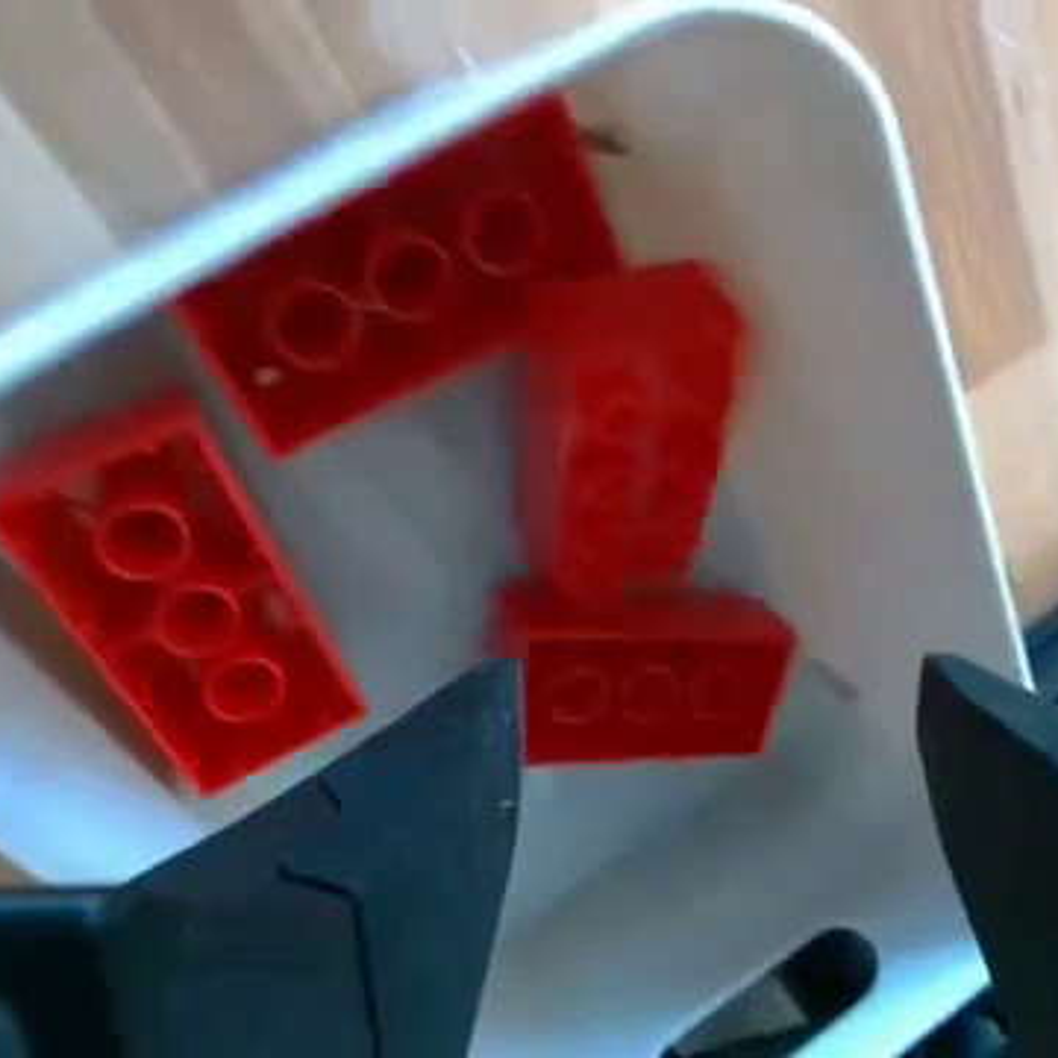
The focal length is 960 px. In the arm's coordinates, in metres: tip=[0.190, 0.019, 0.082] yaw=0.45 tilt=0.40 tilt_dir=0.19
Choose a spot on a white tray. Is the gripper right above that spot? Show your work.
White tray: at (671, 897)
Spot straight below the gripper: (555, 480)
Offset right in the picture ≈ 0.030 m
Offset up in the picture ≈ -0.123 m
Picture right, in the arm's axes = (cos(yaw), sin(yaw)) = (cos(0.45), sin(0.45)) = (0.900, 0.435)
Picture up, in the arm's axes = (-sin(yaw), cos(yaw)) = (-0.435, 0.900)
Move = offset right * picture right + offset up * picture up = 0.030 * (0.900, 0.435) + (-0.123) * (-0.435, 0.900) = (0.081, -0.098) m
Target = tip + move = (0.190, 0.019) + (0.081, -0.098) = (0.271, -0.079) m
Distance to move = sqrt(0.081^2 + (-0.098)^2) = 0.127 m
Lined up (within 0.02 m)? 0.127 >= 0.02, so no
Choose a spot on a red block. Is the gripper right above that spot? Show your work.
Red block: at (124, 518)
Spot straight below the gripper: (555, 480)
Offset right in the picture ≈ -0.068 m
Offset up in the picture ≈ 0.003 m
Picture right, in the arm's axes = (cos(yaw), sin(yaw)) = (cos(0.45), sin(0.45)) = (0.900, 0.435)
Picture up, in the arm's axes = (-sin(yaw), cos(yaw)) = (-0.435, 0.900)
Move = offset right * picture right + offset up * picture up = -0.068 * (0.900, 0.435) + 0.003 * (-0.435, 0.900) = (-0.063, -0.027) m
Target = tip + move = (0.190, 0.019) + (-0.063, -0.027) = (0.127, -0.008) m
Distance to move = sqrt((-0.063)^2 + (-0.027)^2) = 0.069 m
Lined up (within 0.02 m)? 0.069 >= 0.02, so no
